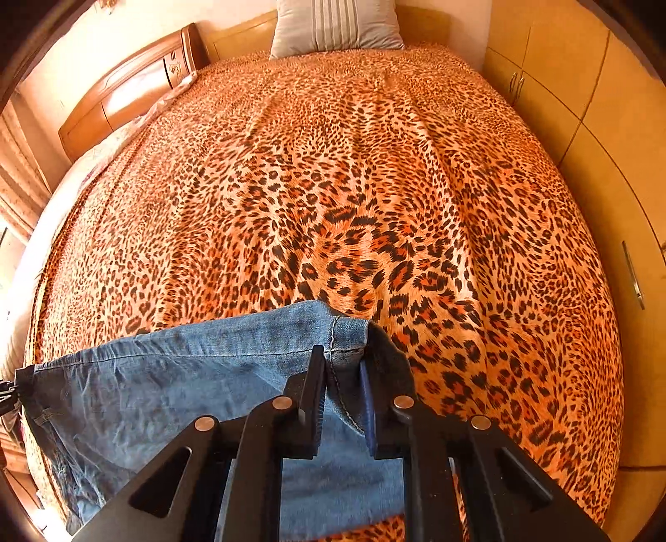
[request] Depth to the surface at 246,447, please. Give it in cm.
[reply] About 5.5 cm.
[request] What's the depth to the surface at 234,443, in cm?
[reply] About 6.2 cm.
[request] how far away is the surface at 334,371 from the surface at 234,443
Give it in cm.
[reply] About 5.9 cm.
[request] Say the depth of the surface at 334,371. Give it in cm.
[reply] About 11.2 cm.
